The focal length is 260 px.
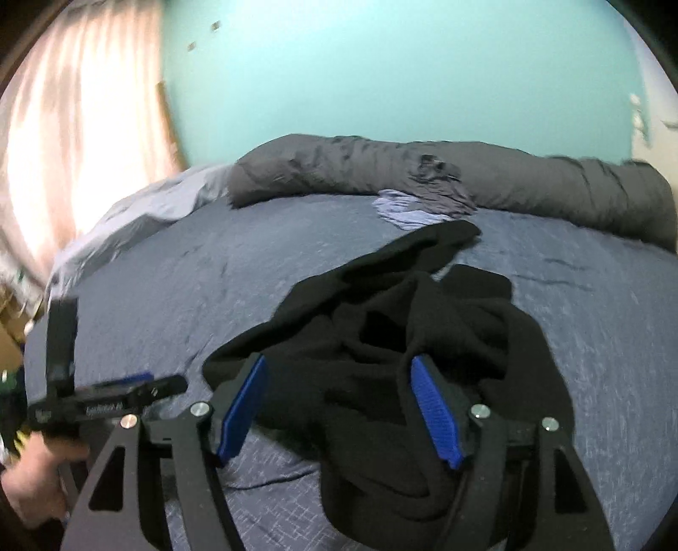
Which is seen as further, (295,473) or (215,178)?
(215,178)

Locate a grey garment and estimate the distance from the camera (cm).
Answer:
(440, 190), 66.5 cm

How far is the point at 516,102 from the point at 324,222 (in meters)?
0.918

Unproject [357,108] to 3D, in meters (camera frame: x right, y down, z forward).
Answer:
(0.084, -0.800, 0.951)

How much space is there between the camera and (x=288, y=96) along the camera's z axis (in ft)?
3.387

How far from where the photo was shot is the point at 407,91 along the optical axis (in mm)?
819

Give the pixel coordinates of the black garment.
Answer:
(403,321)

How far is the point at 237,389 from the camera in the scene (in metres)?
0.086

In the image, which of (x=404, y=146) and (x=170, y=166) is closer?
(x=404, y=146)

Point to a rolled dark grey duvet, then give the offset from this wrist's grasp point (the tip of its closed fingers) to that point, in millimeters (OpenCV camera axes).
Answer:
(509, 182), offset (486, -344, 453)

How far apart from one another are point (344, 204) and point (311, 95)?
0.726m

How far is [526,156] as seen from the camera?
1.952 feet

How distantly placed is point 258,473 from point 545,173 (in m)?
0.918

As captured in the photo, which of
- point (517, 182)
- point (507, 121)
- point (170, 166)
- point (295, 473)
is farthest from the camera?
point (170, 166)

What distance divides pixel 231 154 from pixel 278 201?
83.9 cm

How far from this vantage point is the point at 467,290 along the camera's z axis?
335mm

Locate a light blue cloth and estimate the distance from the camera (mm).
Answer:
(403, 212), 643 mm

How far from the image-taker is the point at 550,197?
0.521 metres

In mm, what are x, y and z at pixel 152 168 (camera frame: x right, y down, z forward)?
(-1335, -866, 1359)

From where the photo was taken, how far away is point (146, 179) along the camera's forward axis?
1340 millimetres

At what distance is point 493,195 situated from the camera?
0.611m
